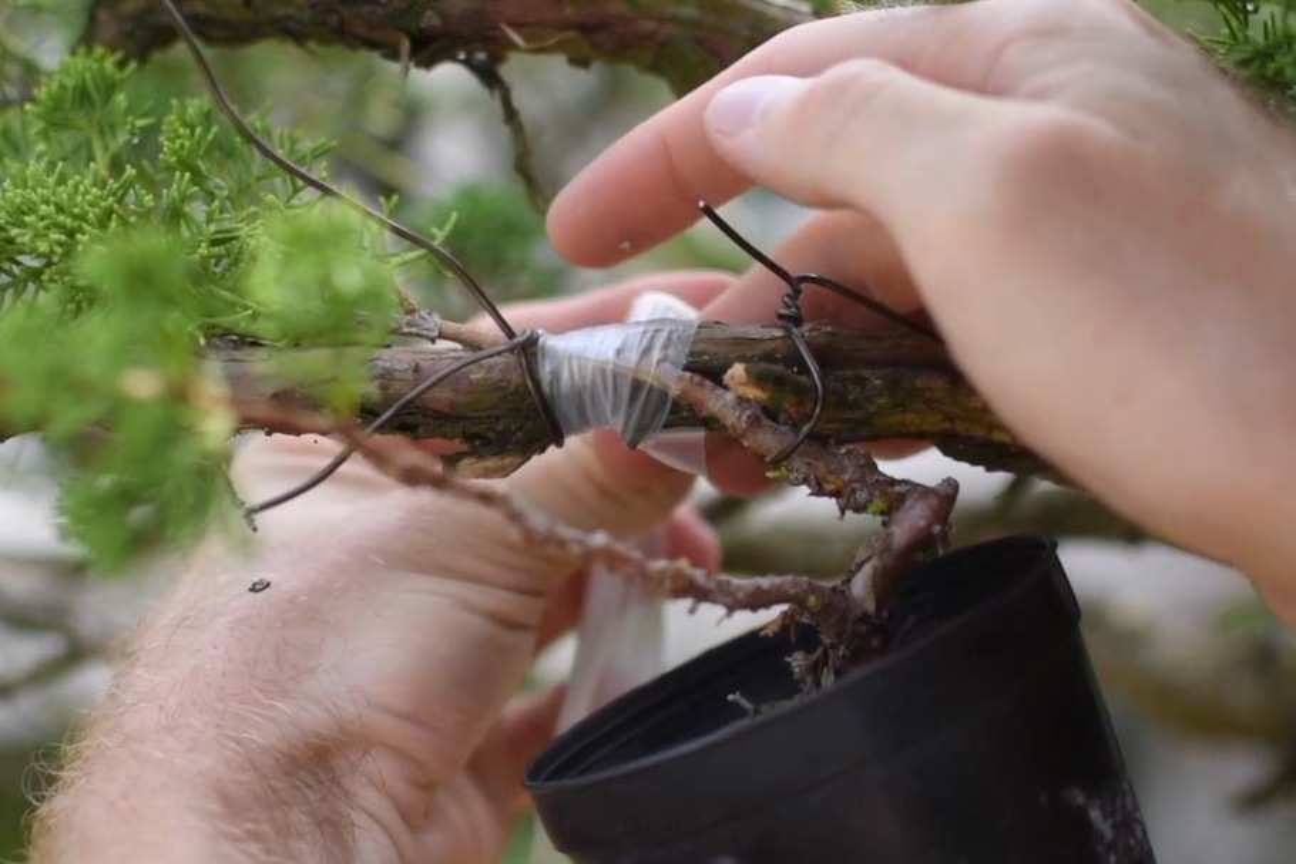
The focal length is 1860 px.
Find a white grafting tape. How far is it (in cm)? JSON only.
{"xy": [614, 376], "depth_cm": 38.8}
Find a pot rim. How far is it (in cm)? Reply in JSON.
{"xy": [842, 689], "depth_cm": 34.8}
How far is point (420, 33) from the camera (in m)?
0.48
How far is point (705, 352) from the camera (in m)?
0.40
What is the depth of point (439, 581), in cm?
49.3
